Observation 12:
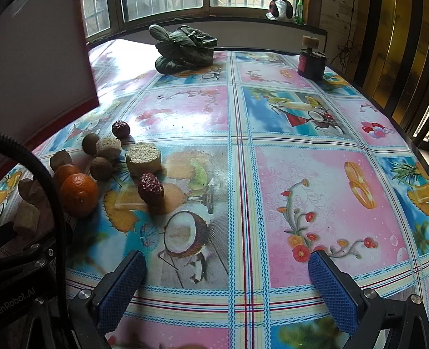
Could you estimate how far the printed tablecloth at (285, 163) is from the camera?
16.0 cm

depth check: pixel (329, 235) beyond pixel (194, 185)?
No

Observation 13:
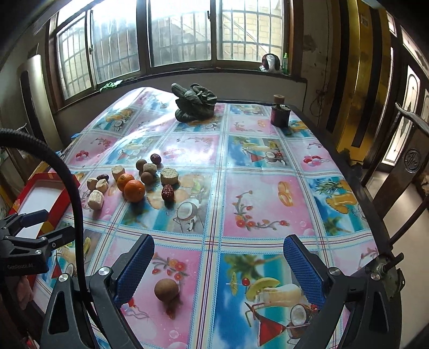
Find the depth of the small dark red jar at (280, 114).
41.8 cm

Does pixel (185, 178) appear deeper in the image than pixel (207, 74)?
No

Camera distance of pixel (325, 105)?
109.2 cm

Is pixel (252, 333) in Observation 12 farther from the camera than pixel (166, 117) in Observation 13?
No

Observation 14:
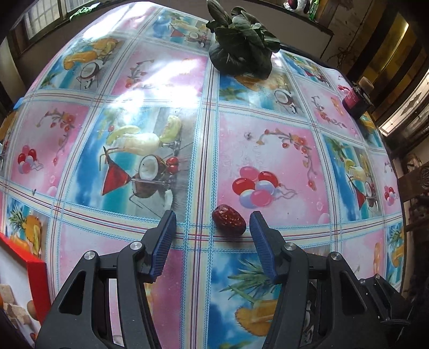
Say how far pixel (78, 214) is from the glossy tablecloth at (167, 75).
20.9 cm

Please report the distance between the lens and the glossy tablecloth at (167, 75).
20.0 cm

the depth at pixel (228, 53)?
20.9 cm

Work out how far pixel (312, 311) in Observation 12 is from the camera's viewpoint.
8.0 cm

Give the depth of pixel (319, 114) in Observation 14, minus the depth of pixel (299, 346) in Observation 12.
14.8 cm

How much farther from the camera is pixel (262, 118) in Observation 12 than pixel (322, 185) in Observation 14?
4.9 cm

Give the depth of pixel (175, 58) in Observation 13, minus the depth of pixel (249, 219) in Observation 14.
99.7 cm

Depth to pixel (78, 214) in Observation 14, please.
11.5 cm

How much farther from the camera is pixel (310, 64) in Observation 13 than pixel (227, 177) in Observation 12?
75.6 cm

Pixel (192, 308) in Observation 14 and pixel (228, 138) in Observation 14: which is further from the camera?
Pixel (228, 138) in Observation 14

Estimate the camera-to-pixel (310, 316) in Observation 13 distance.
11.9 cm

